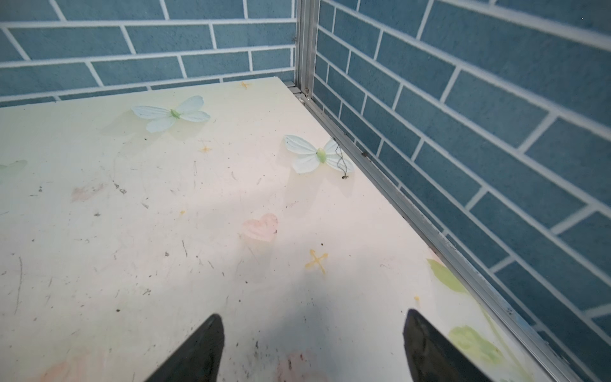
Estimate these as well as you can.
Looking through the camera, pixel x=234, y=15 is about 378 mm away.
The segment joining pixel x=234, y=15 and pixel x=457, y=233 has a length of 485 mm.
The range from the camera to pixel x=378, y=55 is 312 mm.
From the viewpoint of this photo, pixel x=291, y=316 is 179 mm away.
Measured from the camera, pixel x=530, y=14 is 170 mm away.
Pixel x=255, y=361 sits 158 mm from the camera.
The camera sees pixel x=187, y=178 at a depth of 263 mm.
